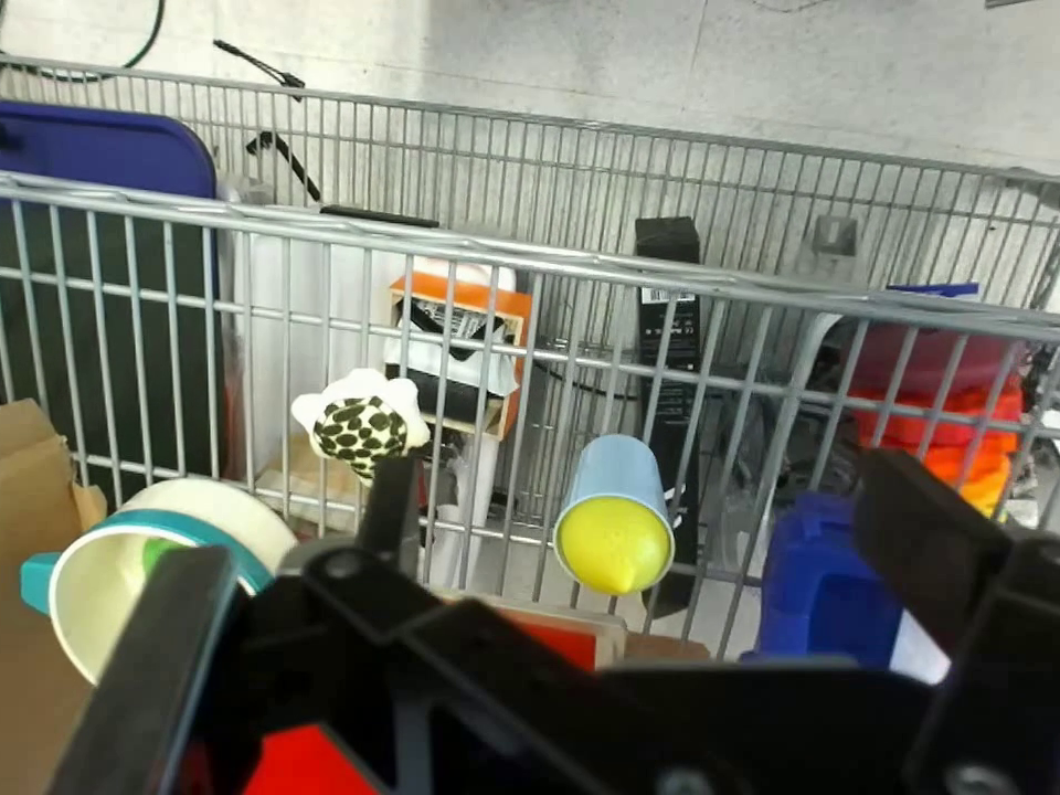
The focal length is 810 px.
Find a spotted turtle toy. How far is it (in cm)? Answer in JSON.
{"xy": [362, 426], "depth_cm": 36.4}
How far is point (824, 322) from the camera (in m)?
0.78
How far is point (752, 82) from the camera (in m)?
0.95
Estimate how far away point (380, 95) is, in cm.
103.0
